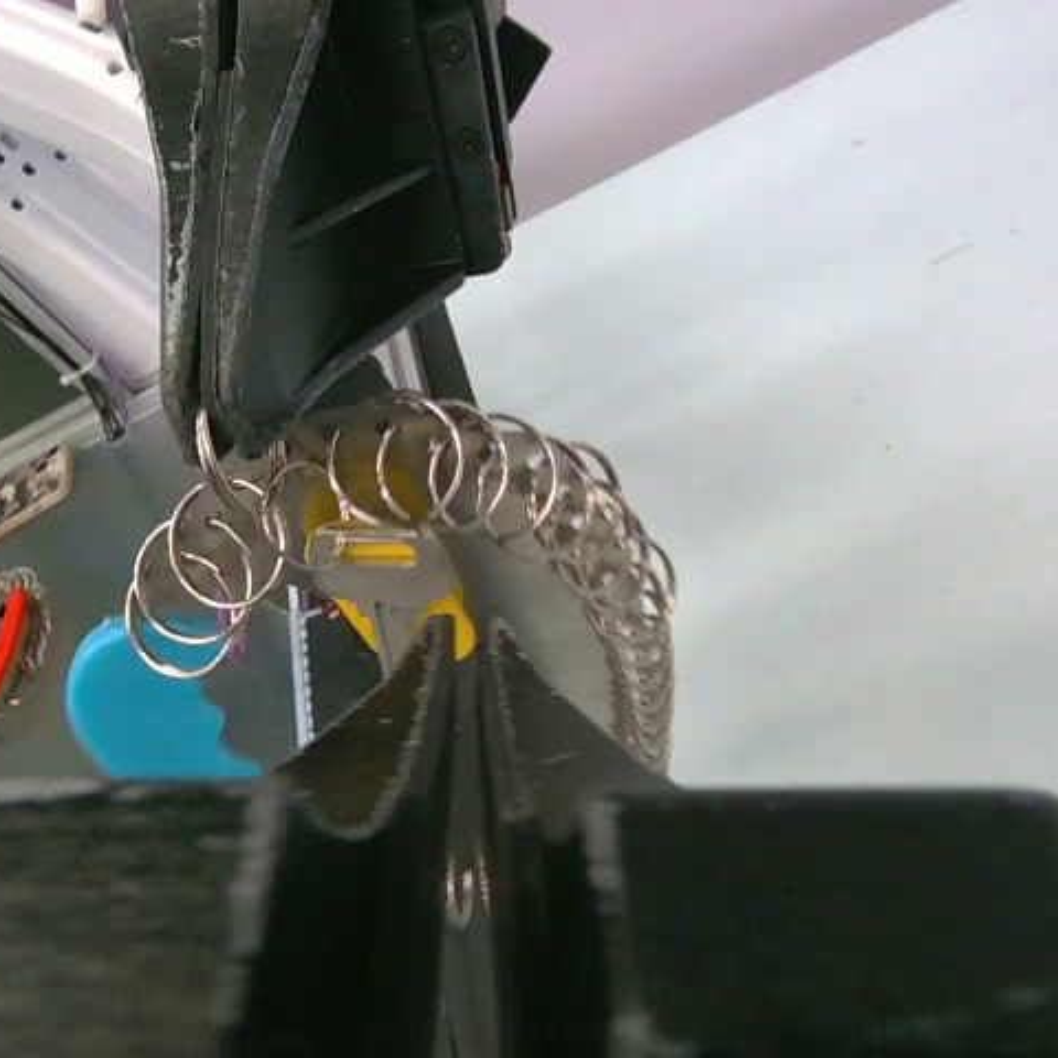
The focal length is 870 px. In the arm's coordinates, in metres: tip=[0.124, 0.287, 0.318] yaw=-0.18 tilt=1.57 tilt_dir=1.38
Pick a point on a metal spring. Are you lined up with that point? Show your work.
Metal spring: pixel (479, 461)
Where the gripper would land if it went straight down: (744, 984)
Error right in the image ≈ 0.009 m (as if seen from straight overhead; perspective puts the point's pixel left of the landing spot)
Error up in the image ≈ 0.025 m
Image right, in the arm's axes = (cos(yaw), sin(yaw)) = (cos(-0.18), sin(-0.18)) = (0.984, -0.179)
Image up, in the arm's axes = (-sin(yaw), cos(yaw)) = (0.179, 0.984)
Move = error right × image right + error up × image up = 0.009 × (0.984, -0.179) + 0.025 × (0.179, 0.984) = (0.013, 0.023) m
New position = tip + move = (0.124, 0.287) + (0.013, 0.023) = (0.137, 0.310) m
Distance to move = √(0.013² + 0.023²) = 0.026 m
Lined up (within 0.02 m)? 0.026 ≥ 0.02, so no
